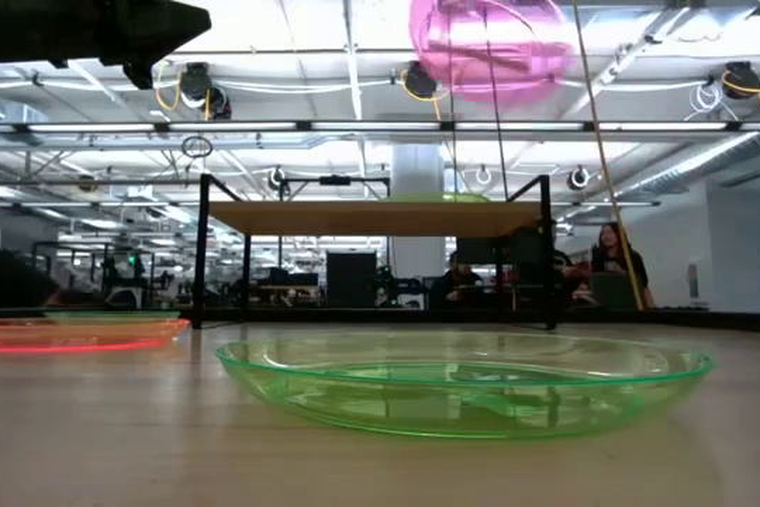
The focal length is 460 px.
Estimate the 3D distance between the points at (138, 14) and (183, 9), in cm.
3.8
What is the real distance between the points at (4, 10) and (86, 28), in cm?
6.1
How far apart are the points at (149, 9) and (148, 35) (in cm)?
2.3
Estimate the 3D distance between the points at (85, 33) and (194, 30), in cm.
9.2
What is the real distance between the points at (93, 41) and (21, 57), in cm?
7.0
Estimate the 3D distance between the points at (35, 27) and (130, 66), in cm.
9.3
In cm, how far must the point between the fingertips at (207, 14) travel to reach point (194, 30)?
1.9
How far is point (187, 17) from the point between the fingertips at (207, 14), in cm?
2.3
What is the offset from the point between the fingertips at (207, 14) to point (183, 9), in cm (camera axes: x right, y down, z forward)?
-1.5, 0.4, -1.7
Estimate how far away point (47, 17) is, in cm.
38.5
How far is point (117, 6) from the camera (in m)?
0.381
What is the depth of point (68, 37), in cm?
39.6
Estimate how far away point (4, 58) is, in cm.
40.4
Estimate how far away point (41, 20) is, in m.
0.385
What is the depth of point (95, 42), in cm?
40.0
